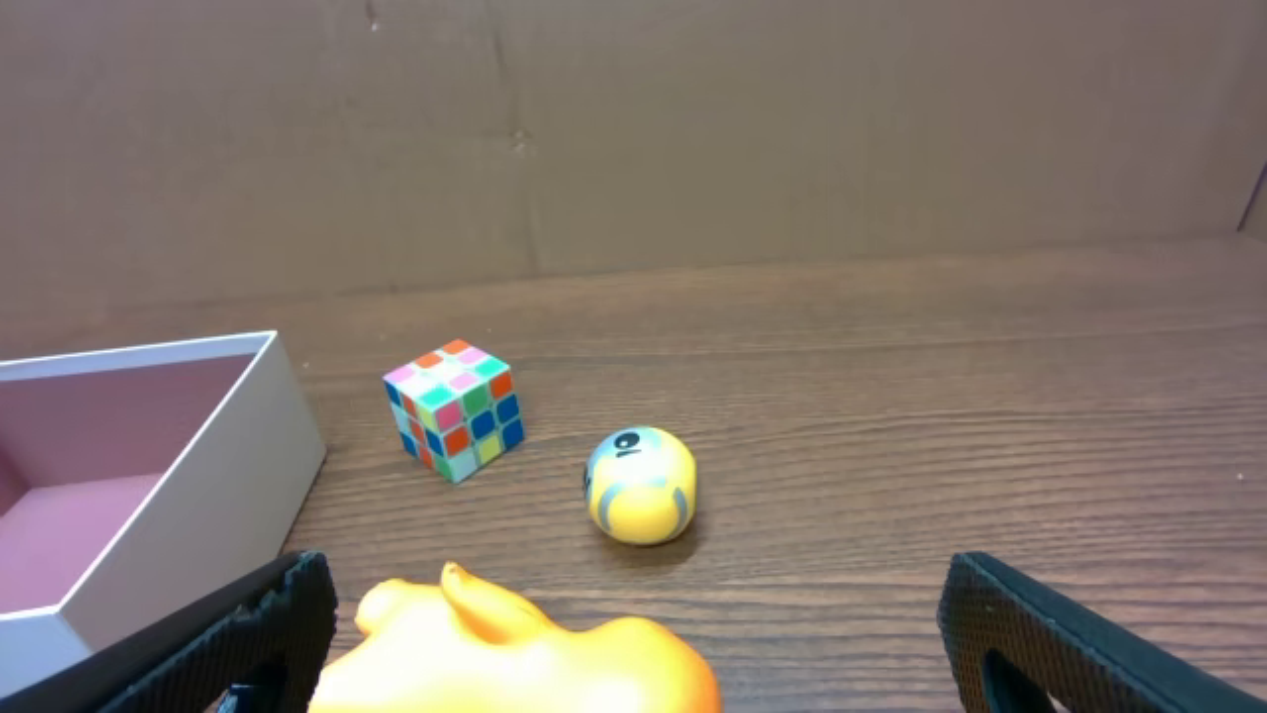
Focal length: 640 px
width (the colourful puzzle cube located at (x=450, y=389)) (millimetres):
78
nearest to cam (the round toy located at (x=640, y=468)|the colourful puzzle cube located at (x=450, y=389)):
round toy
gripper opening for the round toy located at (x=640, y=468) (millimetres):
54
